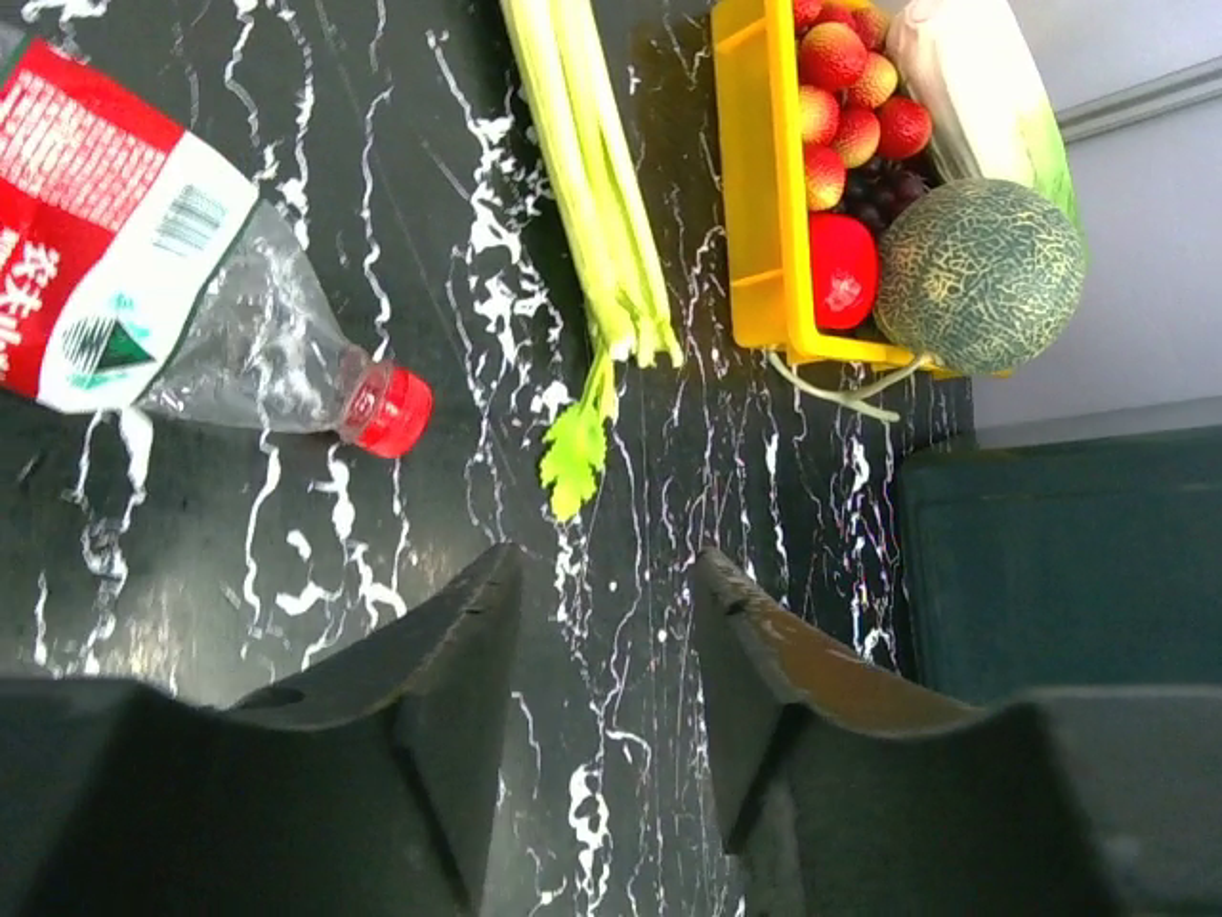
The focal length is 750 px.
Looking at the image, the yellow tray at (753,29) is positioned relative to the cap at (396,425) in this vertical direction: up.
Relative to the cap at (396,425), the bottle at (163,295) is on the left in the image.
For the yellow tray at (753,29) to get to the cap at (396,425), it must be dragged across the image to the left.
